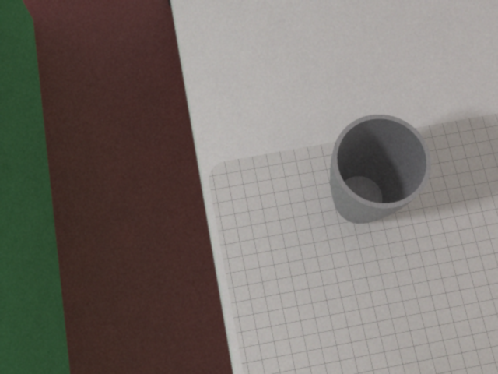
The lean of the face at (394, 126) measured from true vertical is 3 deg.
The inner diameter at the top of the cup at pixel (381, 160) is 2.5 inches.
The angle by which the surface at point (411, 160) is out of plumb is 6 deg.
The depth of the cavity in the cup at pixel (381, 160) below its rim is 3.9 inches.
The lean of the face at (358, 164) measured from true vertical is 10 deg.
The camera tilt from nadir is 17 deg.
